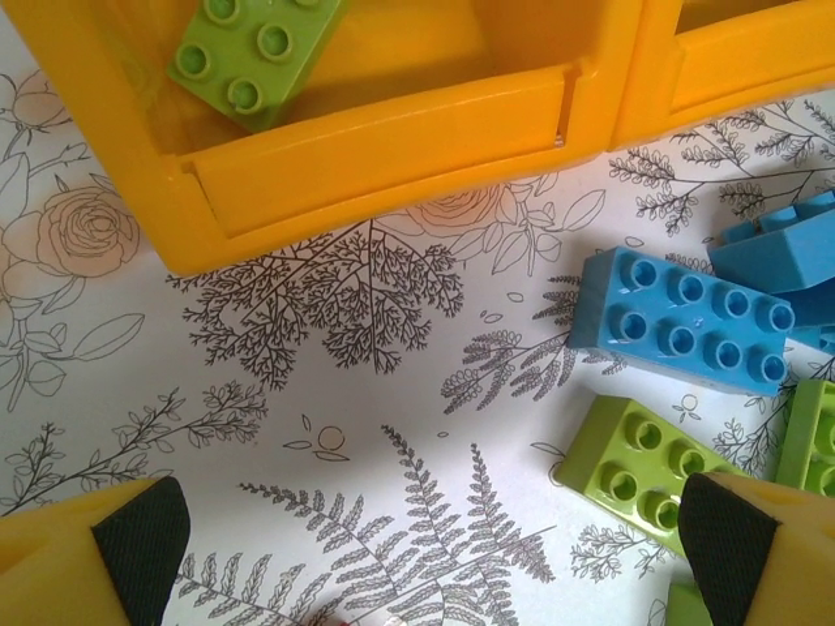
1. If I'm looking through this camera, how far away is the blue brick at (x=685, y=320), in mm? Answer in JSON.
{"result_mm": 153}
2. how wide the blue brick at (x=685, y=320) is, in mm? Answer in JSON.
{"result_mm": 32}
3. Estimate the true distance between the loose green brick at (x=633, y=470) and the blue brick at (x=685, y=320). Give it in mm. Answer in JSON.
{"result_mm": 48}
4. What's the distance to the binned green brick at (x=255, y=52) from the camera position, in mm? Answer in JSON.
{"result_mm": 136}
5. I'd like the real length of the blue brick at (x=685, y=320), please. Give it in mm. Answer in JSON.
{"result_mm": 65}
